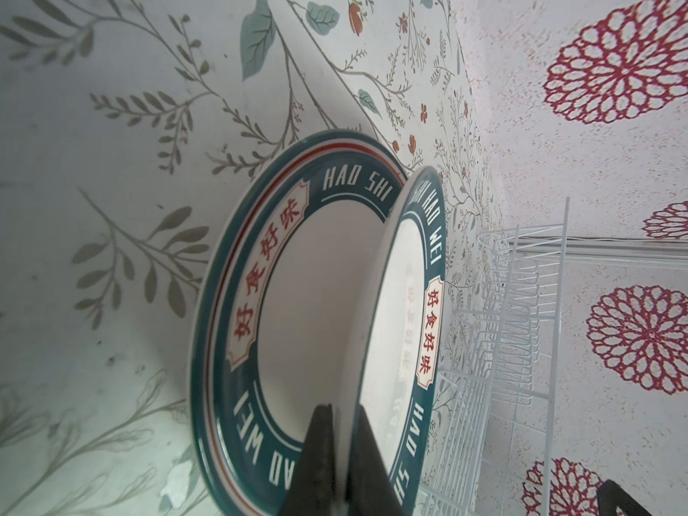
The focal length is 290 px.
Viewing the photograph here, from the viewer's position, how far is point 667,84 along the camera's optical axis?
38.0 centimetres

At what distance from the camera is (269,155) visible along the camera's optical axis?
13.9 cm

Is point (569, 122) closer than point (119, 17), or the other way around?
point (119, 17)

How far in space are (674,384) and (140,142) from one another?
2.976 feet

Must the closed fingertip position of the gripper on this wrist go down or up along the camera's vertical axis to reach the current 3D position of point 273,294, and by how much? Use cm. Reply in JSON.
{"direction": "up", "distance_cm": 3.5}

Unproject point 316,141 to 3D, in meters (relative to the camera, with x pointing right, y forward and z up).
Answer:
(-0.012, 0.126, 0.048)

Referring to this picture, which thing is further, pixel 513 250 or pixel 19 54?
pixel 513 250

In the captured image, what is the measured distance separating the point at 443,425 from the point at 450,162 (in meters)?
0.319

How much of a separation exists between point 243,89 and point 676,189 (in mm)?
741

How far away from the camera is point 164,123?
0.101 m

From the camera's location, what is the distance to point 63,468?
0.282ft

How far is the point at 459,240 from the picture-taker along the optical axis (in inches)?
15.80

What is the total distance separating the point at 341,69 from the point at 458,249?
29.0 cm

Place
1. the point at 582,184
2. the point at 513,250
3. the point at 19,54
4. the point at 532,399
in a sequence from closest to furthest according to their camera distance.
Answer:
the point at 19,54 < the point at 582,184 < the point at 532,399 < the point at 513,250

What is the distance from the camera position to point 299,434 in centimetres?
15.1

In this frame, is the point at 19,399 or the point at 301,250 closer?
the point at 19,399

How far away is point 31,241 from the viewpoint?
77 mm

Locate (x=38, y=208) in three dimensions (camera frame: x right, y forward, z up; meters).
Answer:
(-0.084, 0.078, 0.013)

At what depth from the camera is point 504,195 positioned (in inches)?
26.17

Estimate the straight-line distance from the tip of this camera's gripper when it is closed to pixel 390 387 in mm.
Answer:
96

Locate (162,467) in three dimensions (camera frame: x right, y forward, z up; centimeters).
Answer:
(-6.9, 10.9, -7.5)

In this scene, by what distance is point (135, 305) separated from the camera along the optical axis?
98mm

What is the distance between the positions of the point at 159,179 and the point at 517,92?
0.517 m

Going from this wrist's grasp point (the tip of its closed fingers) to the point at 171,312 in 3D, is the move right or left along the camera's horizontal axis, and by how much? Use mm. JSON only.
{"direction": "left", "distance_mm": 62}

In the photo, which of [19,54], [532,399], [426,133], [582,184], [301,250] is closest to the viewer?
[19,54]

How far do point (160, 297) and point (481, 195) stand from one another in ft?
1.602

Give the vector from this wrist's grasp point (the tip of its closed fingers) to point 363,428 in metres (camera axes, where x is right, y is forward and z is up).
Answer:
(0.008, -0.016, 0.007)
